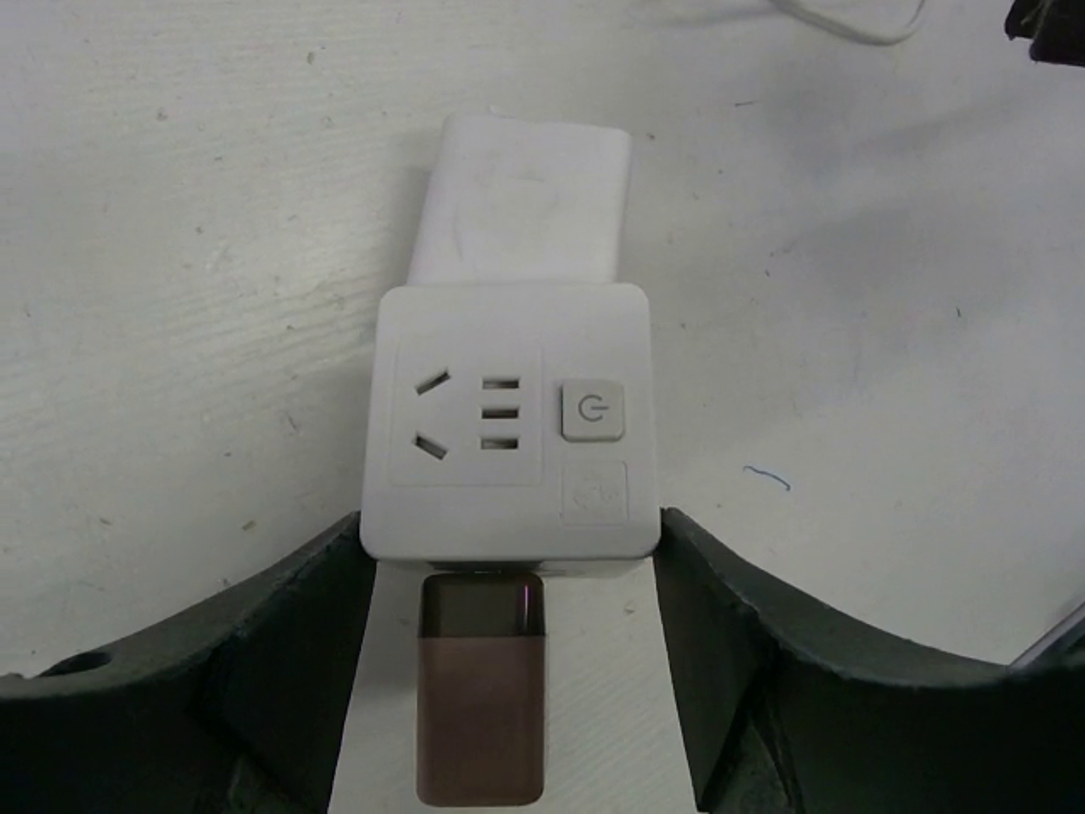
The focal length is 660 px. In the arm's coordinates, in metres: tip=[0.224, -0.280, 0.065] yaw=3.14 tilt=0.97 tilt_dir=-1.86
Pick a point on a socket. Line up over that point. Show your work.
Socket: pixel (507, 424)
Where the gripper would land: (517, 521)
Error right in the picture ≈ -0.008 m
Error up in the picture ≈ 0.021 m
Picture right, in the arm's axes = (cos(yaw), sin(yaw)) = (cos(3.14), sin(3.14)) = (-1.000, 0.002)
Picture up, in the arm's axes = (-sin(yaw), cos(yaw)) = (-0.002, -1.000)
Move = error right × picture right + error up × picture up = -0.008 × (-1.000, 0.002) + 0.021 × (-0.002, -1.000) = (0.008, -0.021) m
Goal = tip + move = (0.224, -0.280) + (0.008, -0.021) = (0.232, -0.301) m
Distance to move = √(0.008² + (-0.021)²) = 0.022 m
Lined up before moving (within 0.02 m)? 0.022 ≥ 0.02, so no
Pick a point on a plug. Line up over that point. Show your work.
Plug: pixel (526, 197)
Where the gripper would land: (517, 521)
Error right in the picture ≈ 0.006 m
Error up in the picture ≈ 0.080 m
Picture right, in the arm's axes = (cos(yaw), sin(yaw)) = (cos(3.14), sin(3.14)) = (-1.000, 0.002)
Picture up, in the arm's axes = (-sin(yaw), cos(yaw)) = (-0.002, -1.000)
Move = error right × picture right + error up × picture up = 0.006 × (-1.000, 0.002) + 0.080 × (-0.002, -1.000) = (-0.006, -0.080) m
Goal = tip + move = (0.224, -0.280) + (-0.006, -0.080) = (0.218, -0.360) m
Distance to move = √((-0.006)² + (-0.080)²) = 0.080 m
Lined up before moving (within 0.02 m)? 0.080 ≥ 0.02, so no
